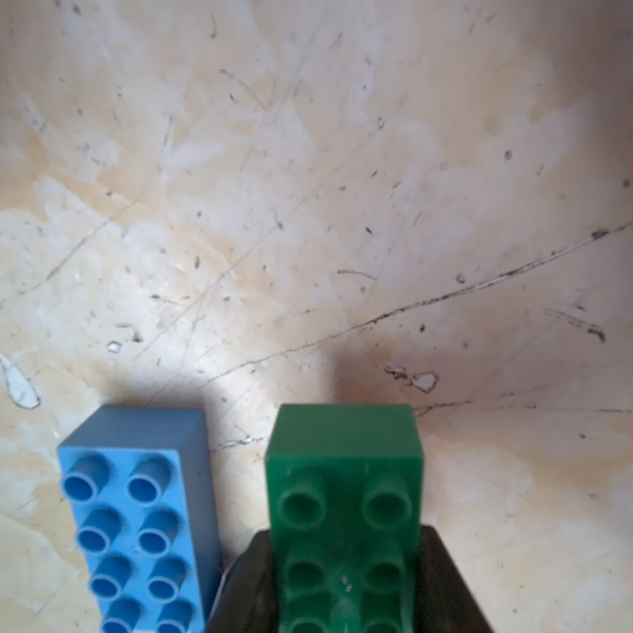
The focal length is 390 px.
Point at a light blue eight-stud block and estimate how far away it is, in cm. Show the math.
Position in the image: (137, 517)
Opposite edges: (127, 409), (153, 632)
Size in the image = √((153 − 127)² + (632 − 409)²) = 225 px
Physical size ≈ 6.5 cm
Distance from the camera = focal length × physical size ÷ size in the image = 390 × 6.5 ÷ 225 = 11.3 cm
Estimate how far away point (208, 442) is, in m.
0.120
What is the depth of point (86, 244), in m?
0.100
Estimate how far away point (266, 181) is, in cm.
9.5
